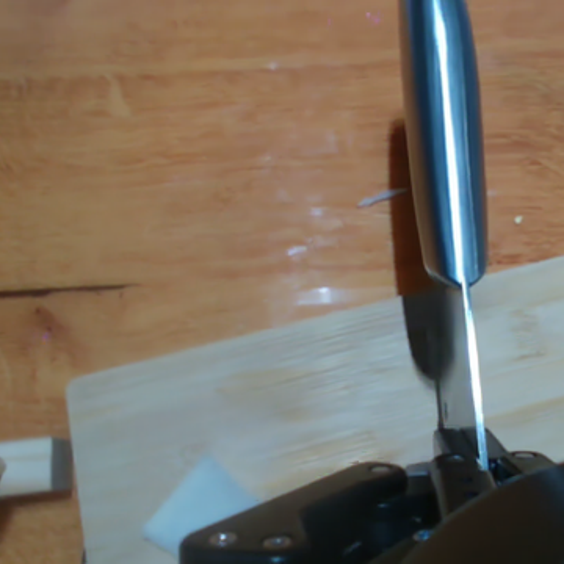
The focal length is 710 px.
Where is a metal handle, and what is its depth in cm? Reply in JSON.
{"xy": [436, 33], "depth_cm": 18.7}
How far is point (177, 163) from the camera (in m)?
0.317
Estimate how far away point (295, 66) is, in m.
0.331
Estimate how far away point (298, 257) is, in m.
0.302
